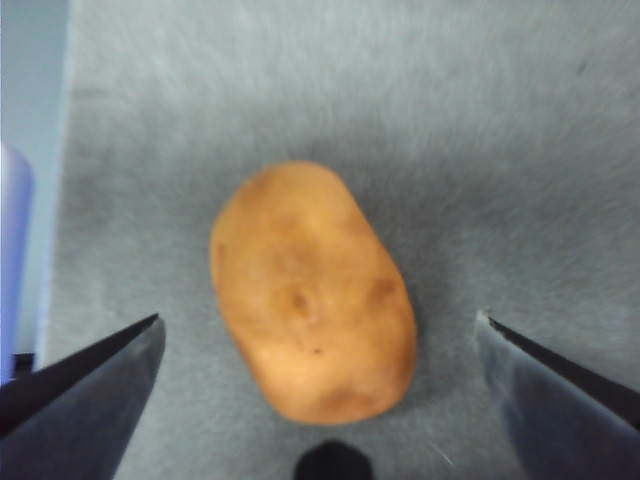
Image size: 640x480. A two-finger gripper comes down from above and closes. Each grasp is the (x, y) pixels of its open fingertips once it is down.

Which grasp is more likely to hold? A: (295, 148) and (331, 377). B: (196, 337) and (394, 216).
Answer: B

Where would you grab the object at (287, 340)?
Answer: [[208, 355], [407, 240]]

